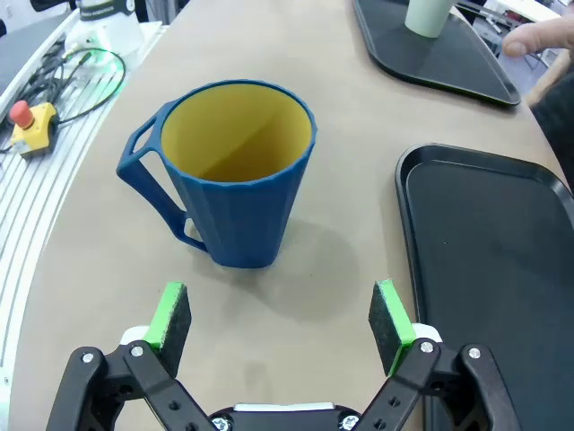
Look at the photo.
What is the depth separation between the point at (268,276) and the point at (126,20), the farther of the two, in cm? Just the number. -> 29.2
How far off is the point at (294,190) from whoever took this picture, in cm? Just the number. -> 16.5
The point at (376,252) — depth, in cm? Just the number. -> 25.4
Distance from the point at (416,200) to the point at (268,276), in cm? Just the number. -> 15.1
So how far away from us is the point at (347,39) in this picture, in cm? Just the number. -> 43.0
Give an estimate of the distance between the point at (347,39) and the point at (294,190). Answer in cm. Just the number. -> 38.2
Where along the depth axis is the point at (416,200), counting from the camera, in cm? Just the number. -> 28.0
